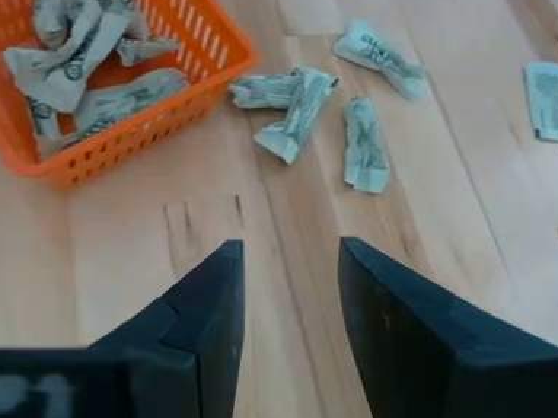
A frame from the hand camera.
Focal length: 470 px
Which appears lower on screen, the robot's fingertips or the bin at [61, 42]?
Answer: the robot's fingertips
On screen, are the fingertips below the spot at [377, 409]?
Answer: no
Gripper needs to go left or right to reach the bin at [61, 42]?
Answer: left
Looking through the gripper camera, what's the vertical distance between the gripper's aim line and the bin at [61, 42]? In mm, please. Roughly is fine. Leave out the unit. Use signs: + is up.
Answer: 38
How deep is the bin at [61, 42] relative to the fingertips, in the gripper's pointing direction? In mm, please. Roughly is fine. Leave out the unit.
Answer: 163
